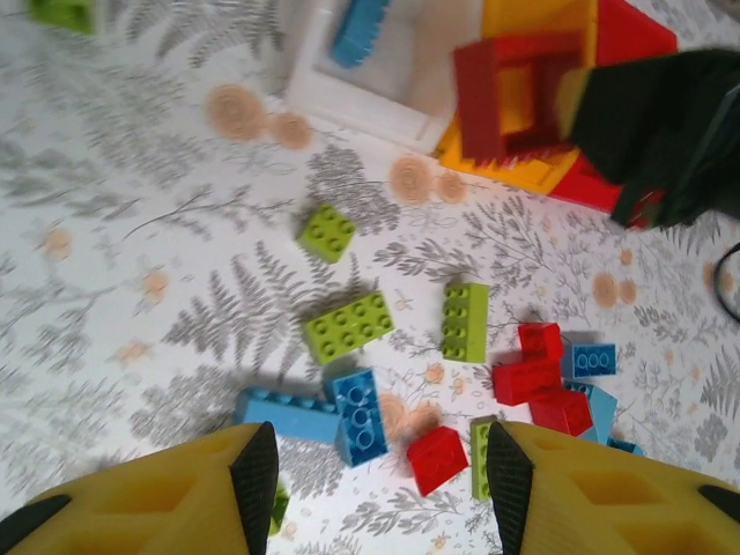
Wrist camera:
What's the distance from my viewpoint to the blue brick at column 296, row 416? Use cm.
About 28.8 centimetres.

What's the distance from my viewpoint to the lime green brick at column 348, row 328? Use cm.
About 32.2 centimetres.

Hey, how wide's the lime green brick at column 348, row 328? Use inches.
About 1.2 inches.

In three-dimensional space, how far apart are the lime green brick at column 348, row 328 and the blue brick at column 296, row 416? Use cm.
About 7.0 centimetres.

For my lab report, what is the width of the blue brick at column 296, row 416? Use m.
About 0.025 metres.

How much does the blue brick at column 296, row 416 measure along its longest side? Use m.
About 0.068 metres.

